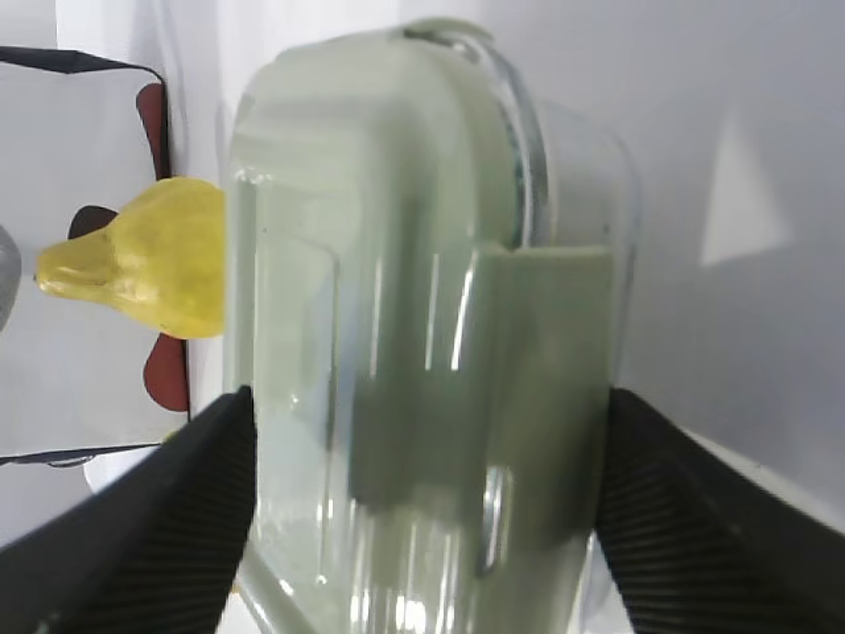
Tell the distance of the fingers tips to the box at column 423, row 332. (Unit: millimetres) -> About 29 millimetres from the box at column 423, row 332.
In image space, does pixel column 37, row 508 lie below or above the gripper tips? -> In the camera image, pixel column 37, row 508 is below the gripper tips.
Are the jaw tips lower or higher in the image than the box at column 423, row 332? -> In the image, the jaw tips appear lower than the box at column 423, row 332.
